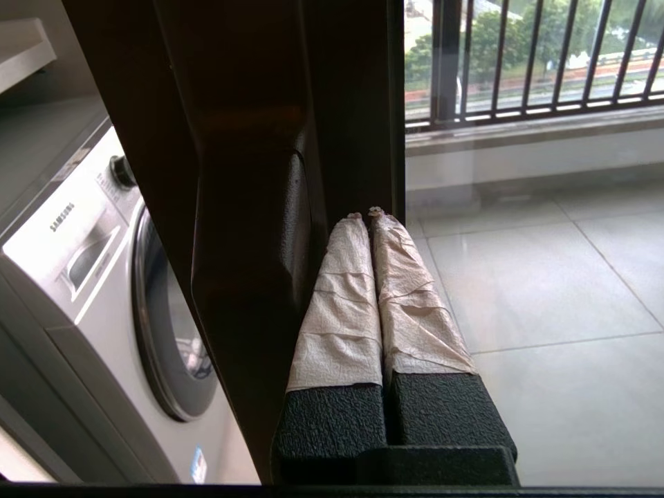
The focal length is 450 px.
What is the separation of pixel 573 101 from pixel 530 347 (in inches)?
46.09

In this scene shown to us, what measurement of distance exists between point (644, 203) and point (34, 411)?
6.970ft

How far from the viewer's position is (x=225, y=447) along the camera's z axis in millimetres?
1089

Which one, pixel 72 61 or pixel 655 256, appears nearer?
pixel 72 61

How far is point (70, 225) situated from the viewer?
58.8cm

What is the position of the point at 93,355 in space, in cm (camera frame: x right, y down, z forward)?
(-32.6, 14.6, 60.2)

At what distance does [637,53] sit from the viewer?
5.943 feet

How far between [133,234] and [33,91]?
47.8cm

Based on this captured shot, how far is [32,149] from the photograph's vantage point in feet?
2.247

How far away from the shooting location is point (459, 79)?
6.115ft

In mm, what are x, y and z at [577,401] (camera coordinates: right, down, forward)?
(674, 419, 1216)

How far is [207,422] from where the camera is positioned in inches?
38.20

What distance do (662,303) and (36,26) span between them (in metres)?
1.873

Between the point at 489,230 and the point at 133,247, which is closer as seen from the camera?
the point at 133,247

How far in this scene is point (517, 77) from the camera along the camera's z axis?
1.874m

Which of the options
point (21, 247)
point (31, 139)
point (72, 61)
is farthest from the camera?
point (72, 61)

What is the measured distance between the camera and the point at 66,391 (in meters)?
0.640

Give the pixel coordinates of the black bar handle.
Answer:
(251,290)
